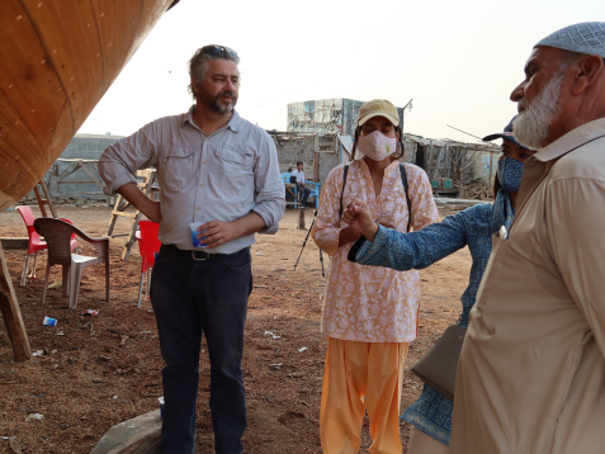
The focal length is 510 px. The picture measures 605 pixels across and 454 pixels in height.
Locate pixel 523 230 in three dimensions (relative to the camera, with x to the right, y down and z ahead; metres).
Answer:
(0.42, 0.01, 1.00)

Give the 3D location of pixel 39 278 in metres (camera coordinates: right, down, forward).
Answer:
(-3.37, 0.66, 6.40)

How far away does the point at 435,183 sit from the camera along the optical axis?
73.8 feet

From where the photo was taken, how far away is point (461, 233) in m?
1.88

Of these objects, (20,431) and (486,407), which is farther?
(20,431)

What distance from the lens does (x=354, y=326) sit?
7.78ft

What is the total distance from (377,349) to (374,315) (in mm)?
168

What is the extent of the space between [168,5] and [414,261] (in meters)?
2.66

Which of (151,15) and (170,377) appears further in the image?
(151,15)

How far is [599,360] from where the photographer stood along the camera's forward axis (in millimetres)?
916

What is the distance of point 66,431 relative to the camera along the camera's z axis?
2704 millimetres

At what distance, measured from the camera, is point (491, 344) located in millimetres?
1027

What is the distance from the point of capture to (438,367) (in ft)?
5.36

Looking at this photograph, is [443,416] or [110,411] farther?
[110,411]

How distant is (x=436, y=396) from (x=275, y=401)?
174 centimetres

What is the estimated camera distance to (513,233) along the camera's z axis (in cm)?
104

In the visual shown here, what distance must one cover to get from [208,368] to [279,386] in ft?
1.98

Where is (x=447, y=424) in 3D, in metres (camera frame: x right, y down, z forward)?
(0.47, 0.64, 1.70)

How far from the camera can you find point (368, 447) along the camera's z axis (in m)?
2.79

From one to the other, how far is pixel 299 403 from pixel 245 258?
53.1 inches

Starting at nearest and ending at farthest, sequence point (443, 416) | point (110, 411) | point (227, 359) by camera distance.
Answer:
point (443, 416) → point (227, 359) → point (110, 411)

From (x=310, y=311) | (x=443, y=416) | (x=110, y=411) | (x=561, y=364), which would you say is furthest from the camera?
(x=310, y=311)

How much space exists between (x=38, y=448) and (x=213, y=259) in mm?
1368
